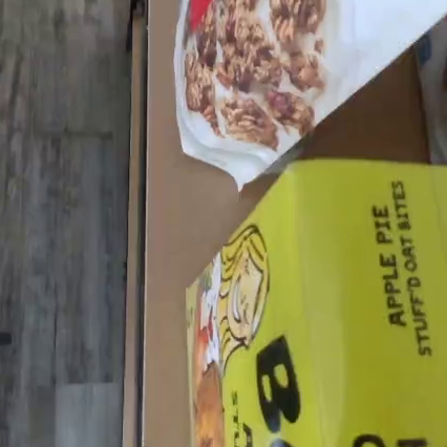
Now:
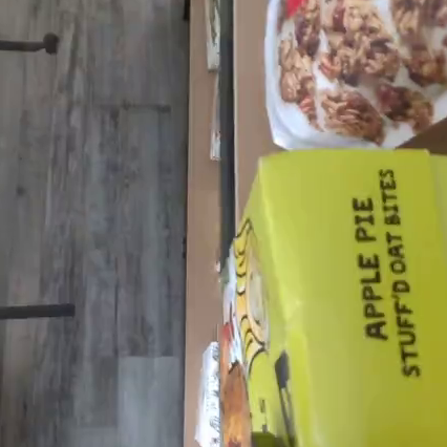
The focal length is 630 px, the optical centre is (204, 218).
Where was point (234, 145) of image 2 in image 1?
[147, 154]
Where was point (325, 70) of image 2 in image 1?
[222, 79]
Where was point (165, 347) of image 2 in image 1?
[104, 374]
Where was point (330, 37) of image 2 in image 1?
[224, 48]
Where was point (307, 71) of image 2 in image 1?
[207, 81]
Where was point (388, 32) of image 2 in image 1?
[270, 40]
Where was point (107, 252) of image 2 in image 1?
[46, 278]
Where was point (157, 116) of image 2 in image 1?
[100, 143]
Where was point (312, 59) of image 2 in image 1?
[211, 69]
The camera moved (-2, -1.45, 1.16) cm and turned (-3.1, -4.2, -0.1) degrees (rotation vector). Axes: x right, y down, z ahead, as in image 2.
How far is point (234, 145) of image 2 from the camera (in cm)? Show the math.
Same point in image 1: (147, 154)
Lens distortion: small
Corrected for the turn = (147, 154) rotated by (3.1, 4.2, 0.1) degrees = (193, 120)
Shift in x = 193 - 234 = -41 px
Pixels from centre = 193 - 204 = -11 px
Depth = (focal length · move right - pixels from centre · move ahead) / shift = (630 · (-2) - (-11) · 1.16) / (-41) = (-1260 - (-12.76)) / (-41) = -1247.24 / (-41) = 30.4 cm
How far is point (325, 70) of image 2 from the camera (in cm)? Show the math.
Same point in image 1: (222, 79)
Lens distortion: small
Corrected for the turn = (222, 79) rotated by (3.1, 4.2, 0.1) degrees = (269, 42)
Shift in x = 269 - 325 = -56 px
Pixels from centre = 269 - 204 = 65 px
Depth = (focal length · move right - pixels from centre · move ahead) / shift = (630 · (-2) - 65 · 1.16) / (-56) = (-1260 - 75.4) / (-56) = -1335.4 / (-56) = 23.8 cm
